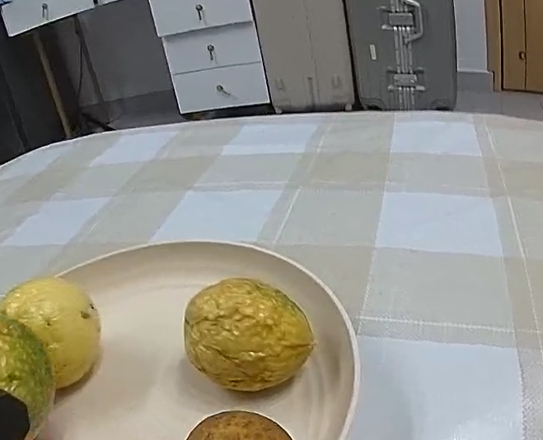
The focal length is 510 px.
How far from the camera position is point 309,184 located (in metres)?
0.389

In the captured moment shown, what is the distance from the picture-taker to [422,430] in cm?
18.1

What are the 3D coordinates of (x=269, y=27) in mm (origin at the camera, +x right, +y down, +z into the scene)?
(3, -691, 1708)

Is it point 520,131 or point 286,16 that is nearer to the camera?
point 520,131

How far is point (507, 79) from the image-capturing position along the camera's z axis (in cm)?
214.3

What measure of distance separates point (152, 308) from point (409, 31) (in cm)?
159.9

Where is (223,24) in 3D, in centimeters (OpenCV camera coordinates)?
(-15.9, -72.4, 174.5)

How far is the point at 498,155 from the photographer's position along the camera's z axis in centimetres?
40.3

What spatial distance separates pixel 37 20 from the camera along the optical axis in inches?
70.04

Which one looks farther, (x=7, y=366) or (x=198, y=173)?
(x=198, y=173)

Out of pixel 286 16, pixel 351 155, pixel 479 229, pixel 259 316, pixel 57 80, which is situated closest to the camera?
pixel 259 316

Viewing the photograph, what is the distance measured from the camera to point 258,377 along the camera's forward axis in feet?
0.627

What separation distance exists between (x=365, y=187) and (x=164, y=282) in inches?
6.62

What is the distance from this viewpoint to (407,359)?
0.216 m

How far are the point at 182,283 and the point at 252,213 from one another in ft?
0.320

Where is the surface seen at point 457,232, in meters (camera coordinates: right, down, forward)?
(0.116, 0.004, 0.304)

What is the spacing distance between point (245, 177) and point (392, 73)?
56.53 inches

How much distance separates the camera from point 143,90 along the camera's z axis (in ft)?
7.310

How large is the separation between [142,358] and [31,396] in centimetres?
8.5

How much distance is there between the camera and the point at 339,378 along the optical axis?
19.4cm

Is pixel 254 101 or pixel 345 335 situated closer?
pixel 345 335

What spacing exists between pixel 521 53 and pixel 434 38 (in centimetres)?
77.8

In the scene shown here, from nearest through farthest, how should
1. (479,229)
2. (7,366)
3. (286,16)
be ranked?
(7,366) → (479,229) → (286,16)
